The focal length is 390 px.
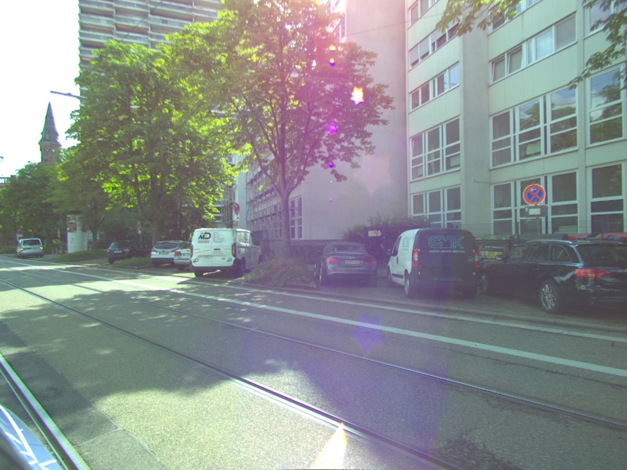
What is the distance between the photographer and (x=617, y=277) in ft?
21.1

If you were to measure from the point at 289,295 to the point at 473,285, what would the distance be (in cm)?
483

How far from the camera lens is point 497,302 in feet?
29.0

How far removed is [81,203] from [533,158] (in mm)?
34798

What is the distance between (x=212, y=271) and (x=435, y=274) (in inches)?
358

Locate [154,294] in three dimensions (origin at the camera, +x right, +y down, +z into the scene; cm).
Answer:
(-451, 165, 1127)

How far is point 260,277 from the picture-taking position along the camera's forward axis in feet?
44.2

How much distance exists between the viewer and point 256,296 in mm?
10615

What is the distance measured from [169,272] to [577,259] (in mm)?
17578

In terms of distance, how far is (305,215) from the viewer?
83.3 feet

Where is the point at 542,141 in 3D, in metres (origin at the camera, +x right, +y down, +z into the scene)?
(10.84, -4.29, 18.11)

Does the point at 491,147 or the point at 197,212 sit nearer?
the point at 491,147

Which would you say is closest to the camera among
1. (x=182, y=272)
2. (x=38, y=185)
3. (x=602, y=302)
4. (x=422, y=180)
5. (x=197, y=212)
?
(x=602, y=302)

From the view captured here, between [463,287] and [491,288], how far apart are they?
1423 mm

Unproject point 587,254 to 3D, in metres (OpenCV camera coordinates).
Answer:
(4.79, 0.33, 6.67)

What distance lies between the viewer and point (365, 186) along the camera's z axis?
26840mm

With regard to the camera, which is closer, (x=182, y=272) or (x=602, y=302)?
(x=602, y=302)

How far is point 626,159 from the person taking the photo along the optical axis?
14.6 meters

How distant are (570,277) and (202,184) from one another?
24.7 meters

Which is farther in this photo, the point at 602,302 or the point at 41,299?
the point at 41,299

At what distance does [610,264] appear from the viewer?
6547mm

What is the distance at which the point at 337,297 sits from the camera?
10.3 m

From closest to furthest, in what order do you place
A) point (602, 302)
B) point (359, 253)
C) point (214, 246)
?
point (602, 302) → point (359, 253) → point (214, 246)
